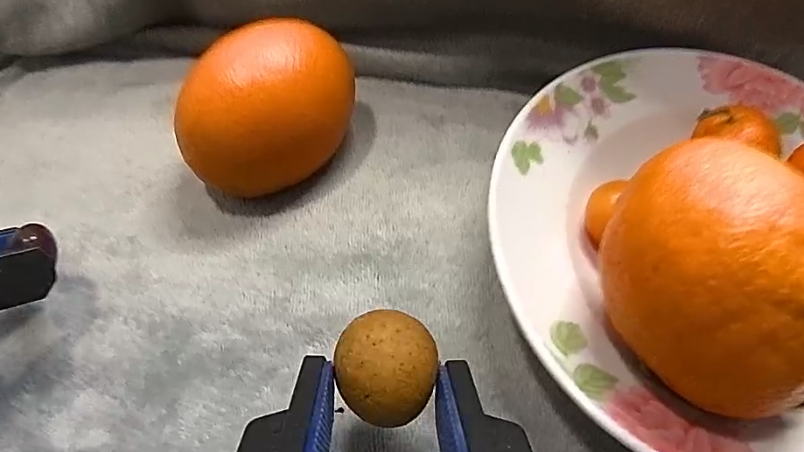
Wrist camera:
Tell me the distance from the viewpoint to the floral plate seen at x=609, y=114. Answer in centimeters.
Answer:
Maybe 18.5 cm.
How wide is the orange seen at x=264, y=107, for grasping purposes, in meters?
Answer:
That'd be about 0.070 m.
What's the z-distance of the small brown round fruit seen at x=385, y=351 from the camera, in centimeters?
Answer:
I'd estimate 11.3 cm.
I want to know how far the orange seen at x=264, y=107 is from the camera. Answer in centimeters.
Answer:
That's 17.6 cm.
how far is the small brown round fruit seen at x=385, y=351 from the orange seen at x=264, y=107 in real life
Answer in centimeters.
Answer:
About 10.1 cm, straight-line.
